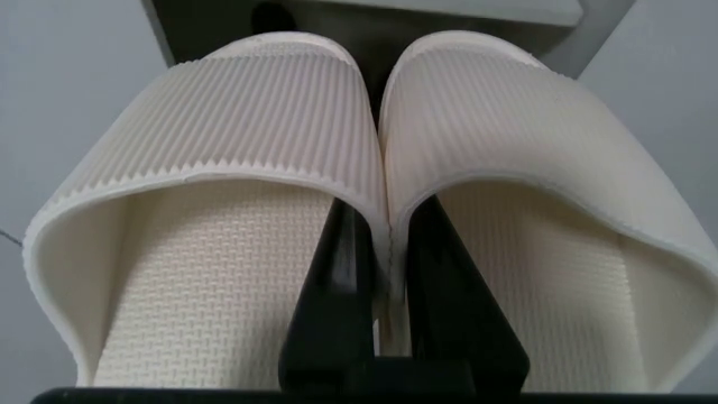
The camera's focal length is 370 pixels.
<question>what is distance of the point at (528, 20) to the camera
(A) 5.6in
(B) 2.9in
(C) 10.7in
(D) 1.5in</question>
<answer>C</answer>
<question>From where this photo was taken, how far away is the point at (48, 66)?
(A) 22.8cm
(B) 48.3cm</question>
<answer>A</answer>
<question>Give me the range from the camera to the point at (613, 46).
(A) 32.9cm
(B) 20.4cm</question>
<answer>B</answer>
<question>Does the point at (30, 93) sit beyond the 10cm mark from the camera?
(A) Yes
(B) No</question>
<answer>A</answer>
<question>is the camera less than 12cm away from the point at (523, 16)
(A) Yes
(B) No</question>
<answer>B</answer>
